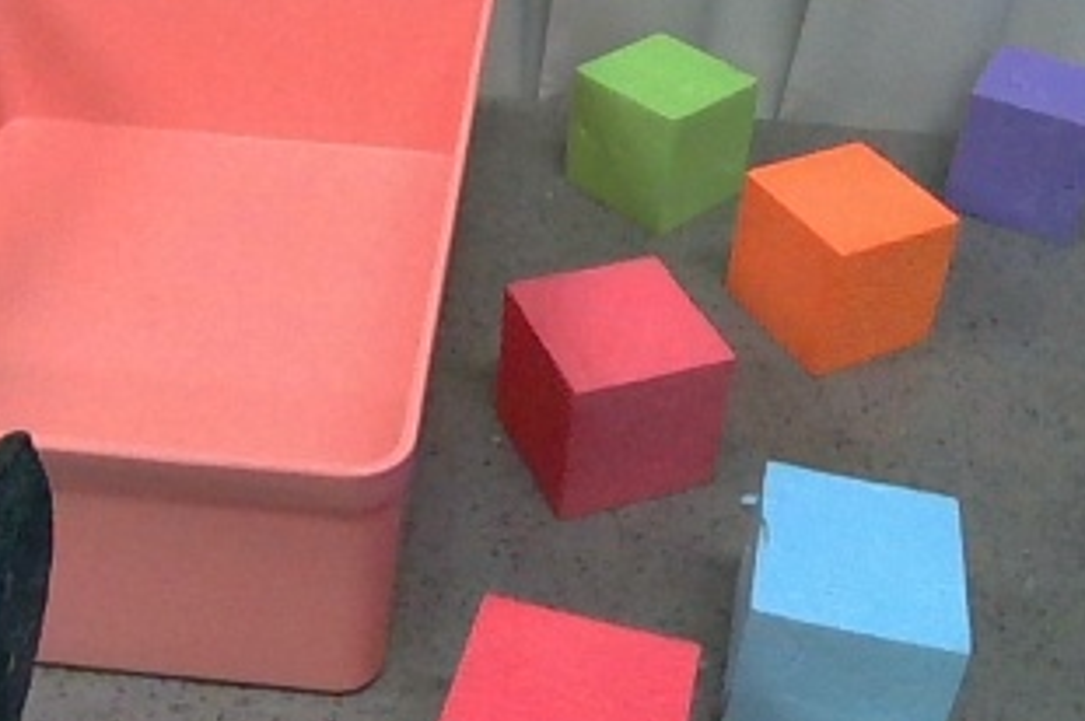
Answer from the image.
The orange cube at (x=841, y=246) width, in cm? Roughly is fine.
10 centimetres.

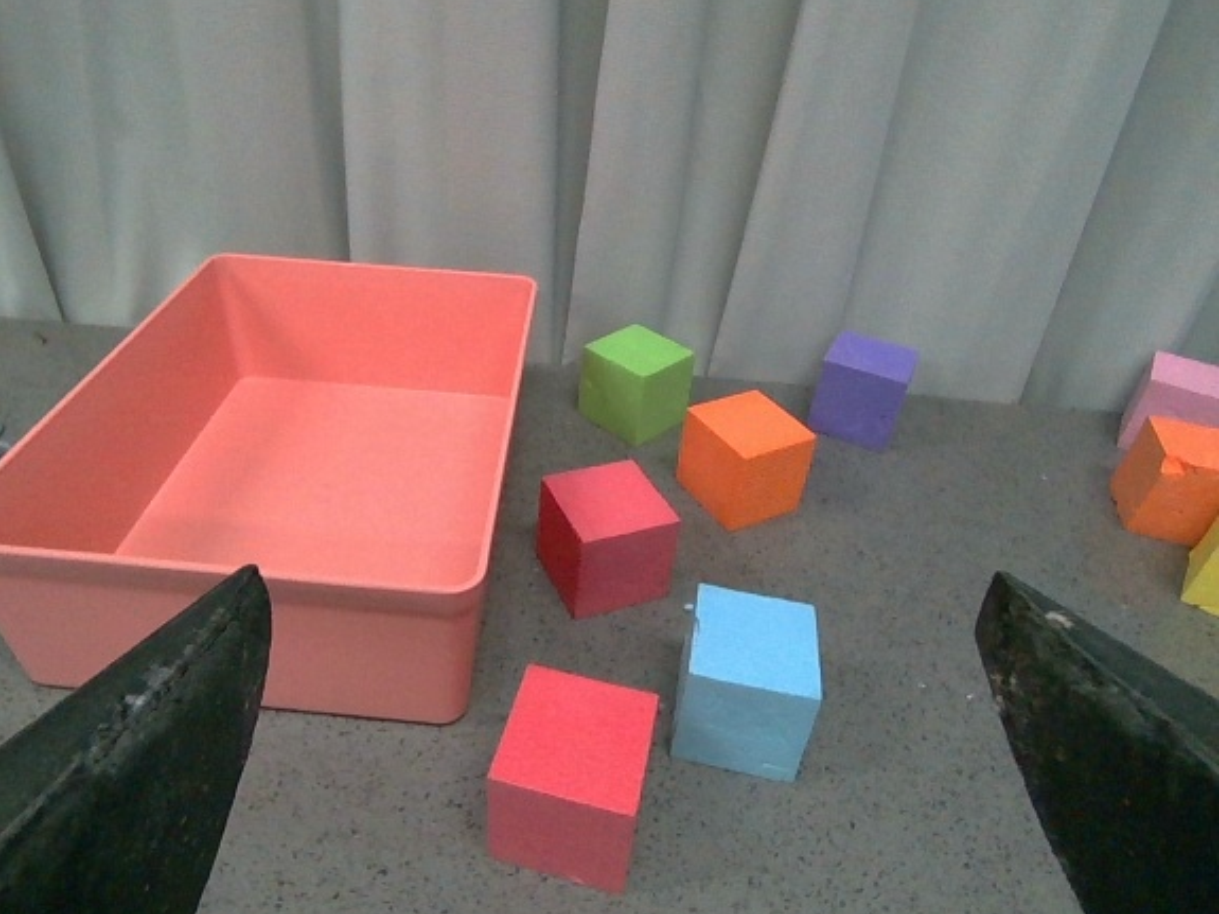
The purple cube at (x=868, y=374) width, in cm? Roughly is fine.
6 centimetres.

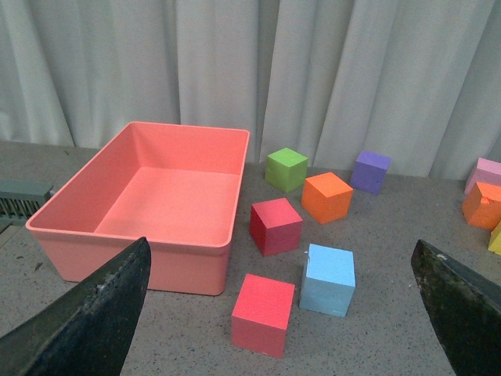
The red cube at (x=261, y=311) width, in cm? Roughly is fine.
6 centimetres.

